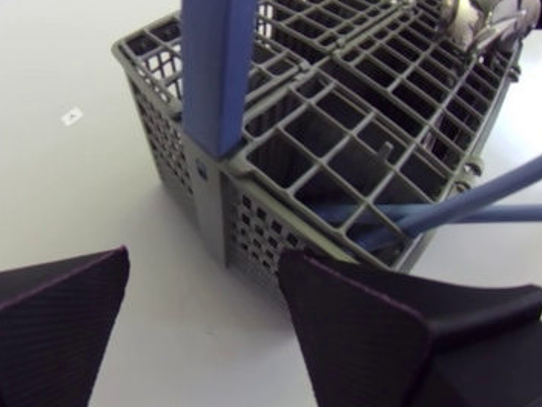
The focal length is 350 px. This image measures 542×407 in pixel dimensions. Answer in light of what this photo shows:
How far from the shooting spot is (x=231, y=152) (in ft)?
0.365

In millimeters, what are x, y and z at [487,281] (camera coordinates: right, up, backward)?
(166, -62, -223)

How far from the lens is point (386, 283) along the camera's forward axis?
0.068 m

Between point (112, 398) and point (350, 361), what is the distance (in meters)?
0.164

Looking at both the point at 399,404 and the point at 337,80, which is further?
the point at 337,80

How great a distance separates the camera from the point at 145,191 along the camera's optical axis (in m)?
0.233

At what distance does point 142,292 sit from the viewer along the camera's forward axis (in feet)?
0.653

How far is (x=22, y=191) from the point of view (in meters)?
0.220

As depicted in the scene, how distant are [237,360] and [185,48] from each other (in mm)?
168

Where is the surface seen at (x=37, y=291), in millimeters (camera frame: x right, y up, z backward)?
(-41, -17, -51)

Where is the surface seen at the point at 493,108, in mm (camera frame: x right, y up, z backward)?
(113, 42, -143)

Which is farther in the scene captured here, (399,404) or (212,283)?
(212,283)

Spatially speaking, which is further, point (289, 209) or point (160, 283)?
point (160, 283)

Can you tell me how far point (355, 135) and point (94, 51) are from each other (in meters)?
0.310

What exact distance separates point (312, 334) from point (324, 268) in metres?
0.020

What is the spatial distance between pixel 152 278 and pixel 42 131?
0.170 meters

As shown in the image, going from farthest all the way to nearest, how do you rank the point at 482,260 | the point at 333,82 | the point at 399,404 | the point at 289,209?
the point at 482,260
the point at 333,82
the point at 289,209
the point at 399,404

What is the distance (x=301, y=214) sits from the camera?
10.5 centimetres

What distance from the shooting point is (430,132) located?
12.7 centimetres

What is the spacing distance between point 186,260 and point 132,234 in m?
0.041

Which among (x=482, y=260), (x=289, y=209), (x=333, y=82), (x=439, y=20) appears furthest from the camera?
(x=482, y=260)

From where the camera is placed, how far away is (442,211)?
4.14 inches

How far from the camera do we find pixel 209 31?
73mm
